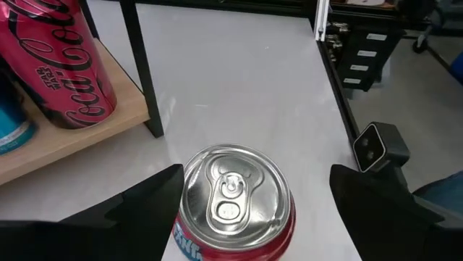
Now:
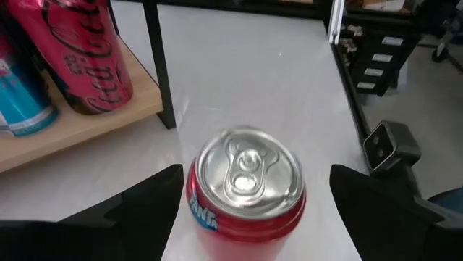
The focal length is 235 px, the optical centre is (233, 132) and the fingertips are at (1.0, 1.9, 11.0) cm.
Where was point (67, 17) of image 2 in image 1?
[39, 29]
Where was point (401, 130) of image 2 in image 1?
[390, 131]
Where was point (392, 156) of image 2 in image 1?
[382, 158]
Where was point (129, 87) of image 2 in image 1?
[111, 97]
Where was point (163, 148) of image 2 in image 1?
[152, 157]
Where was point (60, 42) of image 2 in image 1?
[32, 55]
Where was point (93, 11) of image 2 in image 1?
[68, 21]
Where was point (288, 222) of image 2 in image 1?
[279, 247]
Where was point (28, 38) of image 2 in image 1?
out of view
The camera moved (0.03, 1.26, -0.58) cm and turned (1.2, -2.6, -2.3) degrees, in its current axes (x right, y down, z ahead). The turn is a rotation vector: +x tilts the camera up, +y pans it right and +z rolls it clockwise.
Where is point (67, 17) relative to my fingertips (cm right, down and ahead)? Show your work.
Same point in image 1: (39, 29)
Lens distortion: small
Without the rotation = (39, 29) rotated by (-1.2, 2.6, 2.3) degrees = (62, 31)
Disparity in y = 31 − 17 = 14 px
Pixels from centre = 31 − 132 = -101 px
Depth = (focal length × move down − pixels from centre × move ahead) ÷ disparity = (235 × 1.26 − (-101) × (-0.58)) ÷ 14 = (296.1 − 58.58) ÷ 14 = 237.52 ÷ 14 = 17.0 cm
Right of the camera ≈ -12.2 cm
Down from the camera ≈ -8.4 cm
From the fingertips = (right, down, depth) − fingertips = (-12.2, -8.4, 17.0) − (1.0, 1.9, 11.0) = (-13.2, -10.3, 6.0) cm
Would the fingertips close on that exact spot? no
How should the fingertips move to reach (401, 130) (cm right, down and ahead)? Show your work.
Same point in image 1: (390, 131)
Lens distortion: small
Without the rotation = (390, 131) rotated by (-1.2, 2.6, 2.3) degrees = (406, 143)
Disparity in y = 143 − 130 = 13 px
Pixels from centre = 143 − 132 = 11 px
Depth = (focal length × move down − pixels from centre × move ahead) ÷ disparity = (235 × 1.26 − 11 × (-0.58)) ÷ 13 = (296.1 − (-6.38)) ÷ 13 = 302.48 ÷ 13 = 23.3 cm
Right of the camera = (x − centre x) × depth ÷ focal length = (401 − 233) × 23.3 ÷ 235 = 16.7 cm
Down from the camera = (y − centre y) × depth ÷ focal length = (130 − 132) × 23.3 ÷ 235 = -0.2 cm
From the fingertips = (right, down, depth) − fingertips = (16.7, -0.2, 23.3) − (1.0, 1.9, 11.0) = (15.7, -2.1, 12.3) cm
Would the fingertips close on that exact spot? no
